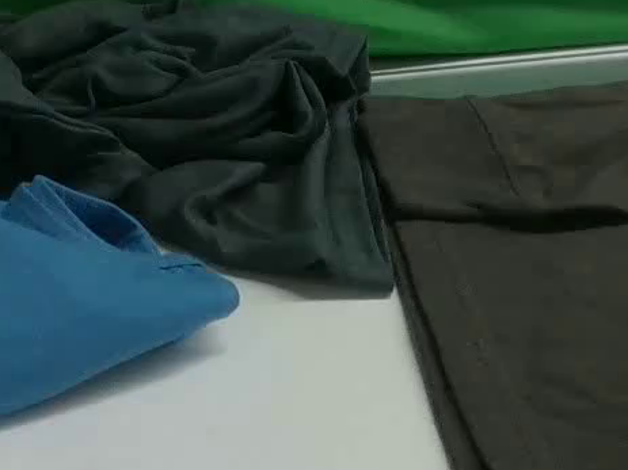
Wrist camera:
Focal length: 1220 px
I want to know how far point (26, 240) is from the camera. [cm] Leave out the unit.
41.3

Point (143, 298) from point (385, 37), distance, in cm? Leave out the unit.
29.0

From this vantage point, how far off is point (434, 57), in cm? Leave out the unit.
66.6

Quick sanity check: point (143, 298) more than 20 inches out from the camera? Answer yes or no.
no

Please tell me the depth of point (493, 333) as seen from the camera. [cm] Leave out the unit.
43.2

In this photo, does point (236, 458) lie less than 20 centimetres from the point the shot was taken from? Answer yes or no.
no

